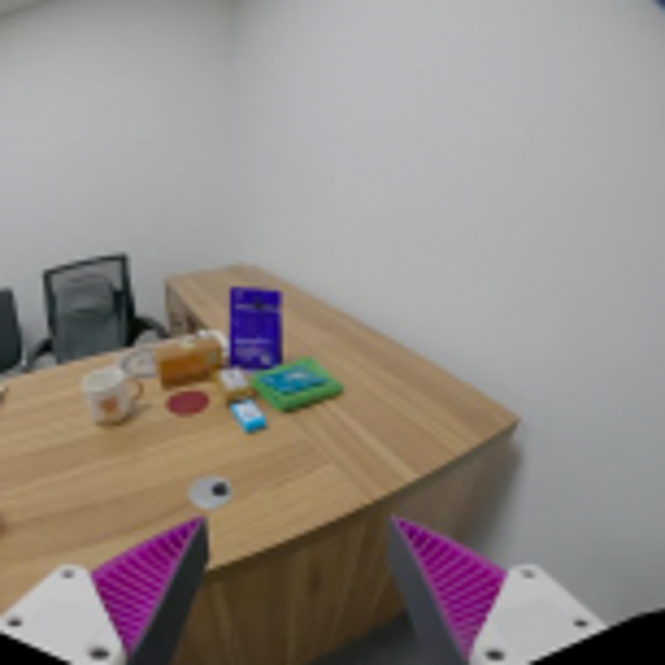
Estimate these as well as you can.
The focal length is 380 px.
Report the point-to-point distance between the small dark disc located at [219, 493] and the pale cup located at [115, 393]. Answer in centimetres.
Answer:
29.0
In this image, is the long wooden table located at [380, 449] over 100 cm away from the camera? Reply YES or NO.
Answer:
NO
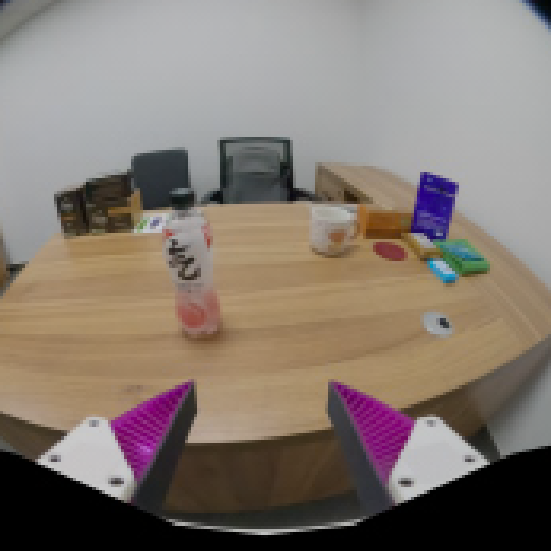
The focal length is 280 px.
Report the point-to-point distance between the white cup-like vessel located at [332, 230] and the long oval light-wood counter located at [100, 358]. Answer in centimetres.
Answer:
49.7
In this image, is the purple upright box located at [437, 205] over 30 cm away from the camera? Reply YES or NO.
Answer:
YES
